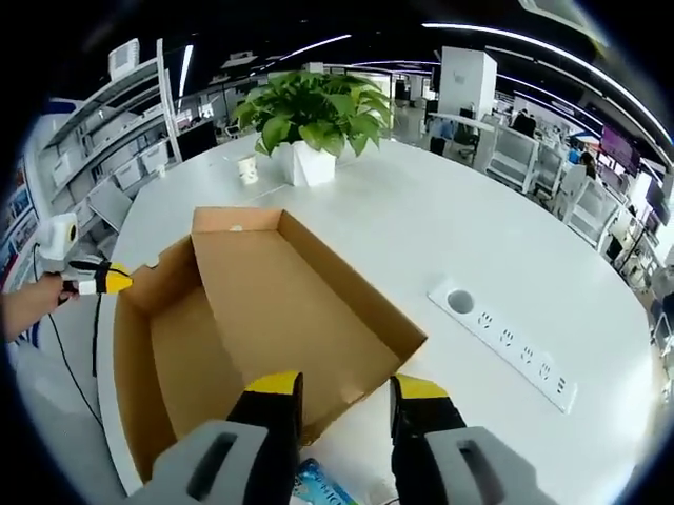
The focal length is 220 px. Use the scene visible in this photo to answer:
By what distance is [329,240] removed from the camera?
0.378 meters

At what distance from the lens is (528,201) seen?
0.528 m

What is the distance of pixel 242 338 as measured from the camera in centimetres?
16.5

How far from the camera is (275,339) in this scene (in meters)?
0.180

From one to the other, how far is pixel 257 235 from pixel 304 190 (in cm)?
23.5

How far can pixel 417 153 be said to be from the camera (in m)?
0.748

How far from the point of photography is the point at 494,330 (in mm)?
247

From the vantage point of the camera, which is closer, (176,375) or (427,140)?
(176,375)

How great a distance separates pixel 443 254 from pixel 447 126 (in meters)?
4.117

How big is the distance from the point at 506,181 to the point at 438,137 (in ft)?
7.650

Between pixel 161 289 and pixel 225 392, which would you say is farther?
pixel 161 289

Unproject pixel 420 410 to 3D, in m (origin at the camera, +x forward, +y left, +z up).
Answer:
(0.070, -0.028, -0.052)

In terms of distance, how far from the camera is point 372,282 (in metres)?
0.312

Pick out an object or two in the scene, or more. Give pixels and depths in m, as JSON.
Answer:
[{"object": "tabletop", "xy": [442, 242], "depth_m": 0.371}, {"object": "white power strip", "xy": [506, 342], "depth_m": 0.233}]

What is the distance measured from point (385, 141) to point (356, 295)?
880 millimetres

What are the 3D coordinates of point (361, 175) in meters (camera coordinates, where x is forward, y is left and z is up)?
(0.572, -0.039, 0.270)

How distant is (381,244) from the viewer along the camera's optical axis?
14.48 inches

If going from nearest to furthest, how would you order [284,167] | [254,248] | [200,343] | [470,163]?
[200,343]
[254,248]
[284,167]
[470,163]
